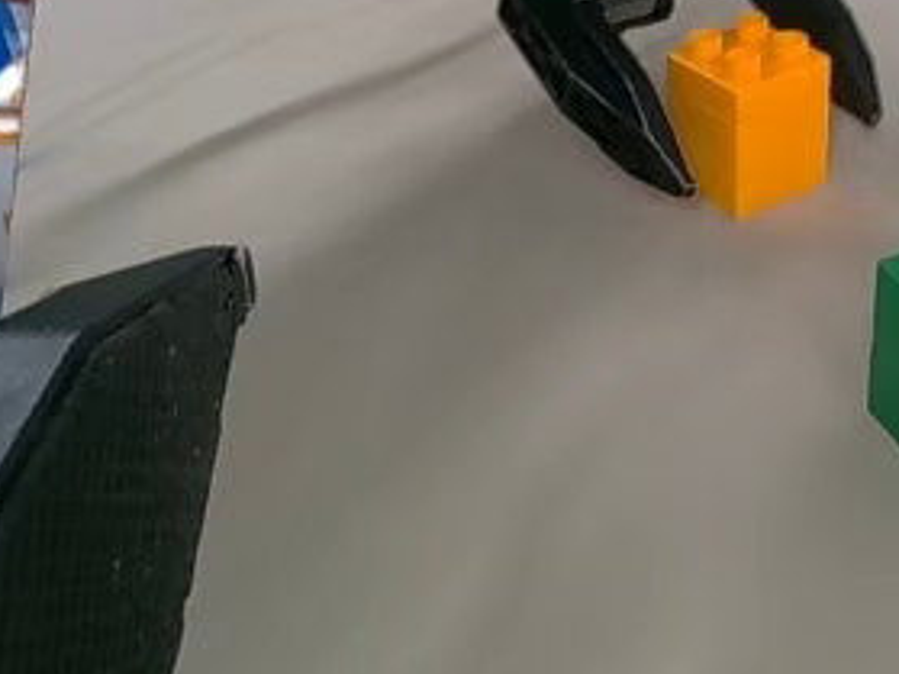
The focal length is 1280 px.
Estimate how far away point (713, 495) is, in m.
0.247
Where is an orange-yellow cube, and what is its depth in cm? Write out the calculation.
Position in the image: (752, 104)
Edges: (680, 137), (830, 87)
Apparent span = √((830 − 680)² + (137 − 87)²) = 158 px
Real span ≈ 4.1 cm
Depth = focal length × real span / apparent span = 1280 × 4.1 / 158 = 33.2 cm
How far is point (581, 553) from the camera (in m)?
0.236
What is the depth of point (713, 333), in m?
0.290
